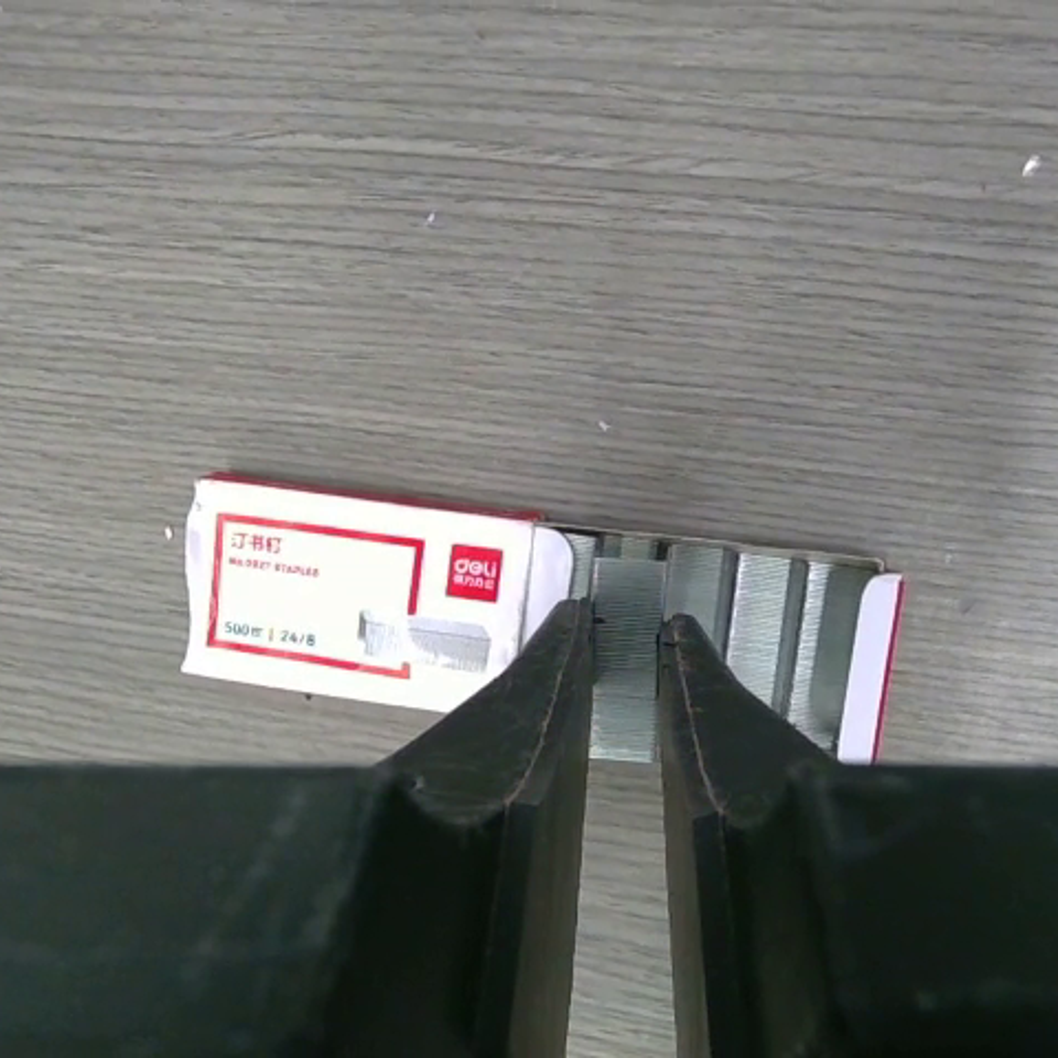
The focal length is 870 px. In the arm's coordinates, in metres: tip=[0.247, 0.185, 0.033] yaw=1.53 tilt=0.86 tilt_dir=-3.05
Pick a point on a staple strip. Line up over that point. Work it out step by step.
Staple strip: pixel (627, 662)
Spot straight below the gripper: (634, 623)
Offset right in the picture: about -0.001 m
Offset up in the picture: about -0.007 m
Picture right, in the arm's axes = (cos(yaw), sin(yaw)) = (cos(1.53), sin(1.53)) = (0.041, 0.999)
Picture up, in the arm's axes = (-sin(yaw), cos(yaw)) = (-0.999, 0.041)
Move = offset right * picture right + offset up * picture up = -0.001 * (0.041, 0.999) + (-0.007) * (-0.999, 0.041) = (0.007, -0.001) m
Goal = tip + move = (0.247, 0.185) + (0.007, -0.001) = (0.254, 0.184) m
Length of the move = sqrt(0.007^2 + (-0.001)^2) = 0.007 m
Lined up before the move (within 0.02 m)? 0.007 < 0.02, so yes
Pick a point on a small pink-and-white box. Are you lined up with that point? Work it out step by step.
Small pink-and-white box: pixel (362, 589)
Spot straight below the gripper: (634, 623)
Offset right in the picture: about -0.051 m
Offset up in the picture: about 0.006 m
Picture right, in the arm's axes = (cos(yaw), sin(yaw)) = (cos(1.53), sin(1.53)) = (0.041, 0.999)
Picture up, in the arm's axes = (-sin(yaw), cos(yaw)) = (-0.999, 0.041)
Move = offset right * picture right + offset up * picture up = -0.051 * (0.041, 0.999) + 0.006 * (-0.999, 0.041) = (-0.008, -0.051) m
Goal = tip + move = (0.247, 0.185) + (-0.008, -0.051) = (0.239, 0.134) m
Length of the move = sqrt((-0.008)^2 + (-0.051)^2) = 0.052 m
Lined up (within 0.02 m)? 0.052 >= 0.02, so no
